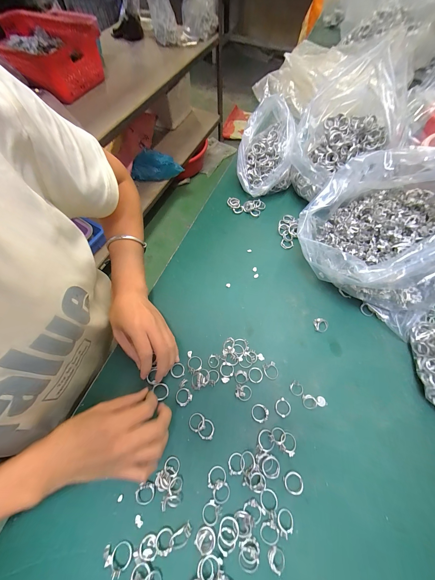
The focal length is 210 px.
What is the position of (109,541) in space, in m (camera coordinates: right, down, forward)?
(-0.120, 0.279, 0.230)

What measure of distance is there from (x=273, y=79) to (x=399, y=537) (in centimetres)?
85.6

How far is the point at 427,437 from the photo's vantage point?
27.2 cm

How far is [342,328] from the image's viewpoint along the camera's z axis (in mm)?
335

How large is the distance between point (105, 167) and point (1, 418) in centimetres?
28.9

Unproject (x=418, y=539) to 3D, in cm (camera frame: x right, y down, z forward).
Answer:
(22.4, 27.7, 23.1)

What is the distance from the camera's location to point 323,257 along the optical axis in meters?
0.325

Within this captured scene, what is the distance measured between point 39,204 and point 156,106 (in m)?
1.532

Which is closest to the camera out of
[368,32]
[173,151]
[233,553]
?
[233,553]

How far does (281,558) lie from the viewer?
22.5cm

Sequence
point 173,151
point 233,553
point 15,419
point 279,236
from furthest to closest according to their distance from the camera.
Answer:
1. point 173,151
2. point 279,236
3. point 233,553
4. point 15,419

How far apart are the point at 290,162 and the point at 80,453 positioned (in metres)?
0.515

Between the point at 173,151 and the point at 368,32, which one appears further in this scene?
the point at 173,151

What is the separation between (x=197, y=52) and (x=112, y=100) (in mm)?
430

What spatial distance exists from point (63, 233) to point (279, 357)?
31.6 cm

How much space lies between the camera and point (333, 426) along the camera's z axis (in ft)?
0.914

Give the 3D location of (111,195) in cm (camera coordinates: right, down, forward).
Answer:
(-14.3, -12.7, 28.0)

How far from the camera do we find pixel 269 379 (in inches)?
11.81

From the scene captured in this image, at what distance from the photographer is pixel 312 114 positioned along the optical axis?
1.174 feet

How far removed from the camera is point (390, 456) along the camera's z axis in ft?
0.869

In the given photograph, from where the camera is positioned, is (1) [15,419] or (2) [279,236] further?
(2) [279,236]

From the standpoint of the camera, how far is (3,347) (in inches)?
6.50

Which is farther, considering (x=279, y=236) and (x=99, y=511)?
(x=279, y=236)
